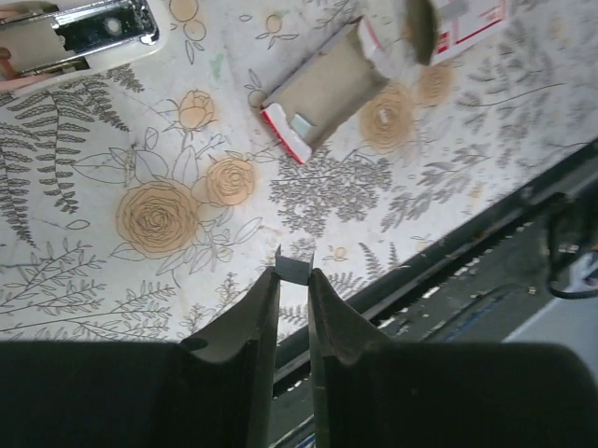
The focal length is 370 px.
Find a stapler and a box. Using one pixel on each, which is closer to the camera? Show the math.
Stapler: pixel (61, 41), depth ≈ 13.4 cm
Box: pixel (349, 70), depth ≈ 20.1 cm
Comparison: 13.4 < 20.1
Closer to the camera: stapler
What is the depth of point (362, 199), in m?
0.237
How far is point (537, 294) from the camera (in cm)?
36.9
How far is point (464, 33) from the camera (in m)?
0.214
